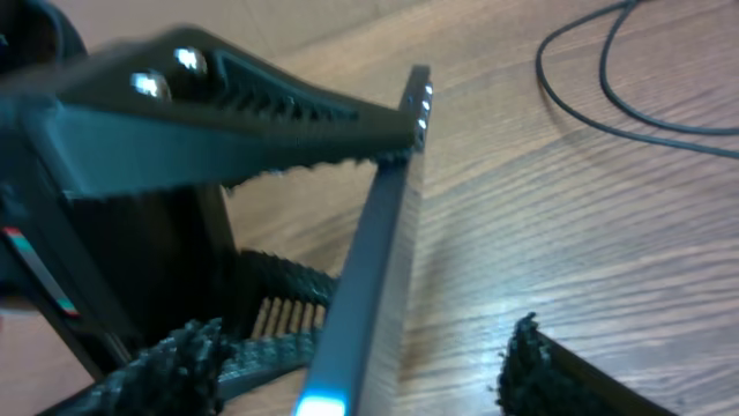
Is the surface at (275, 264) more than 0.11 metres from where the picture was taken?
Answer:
yes
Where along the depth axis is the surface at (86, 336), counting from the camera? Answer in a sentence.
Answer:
The distance between the lens and the surface at (86, 336) is 10.8 centimetres.
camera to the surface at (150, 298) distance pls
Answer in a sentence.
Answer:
From the viewpoint of this photo, the surface at (150, 298) is 11.1 centimetres away.
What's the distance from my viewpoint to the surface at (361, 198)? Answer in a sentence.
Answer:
The distance from the camera to the surface at (361, 198) is 34.8 centimetres.
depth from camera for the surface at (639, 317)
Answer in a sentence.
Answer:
The z-distance from the camera to the surface at (639, 317) is 24.3 centimetres.
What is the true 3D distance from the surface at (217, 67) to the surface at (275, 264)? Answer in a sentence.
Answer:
The Euclidean distance from the surface at (217, 67) to the surface at (275, 264) measures 9.1 centimetres.
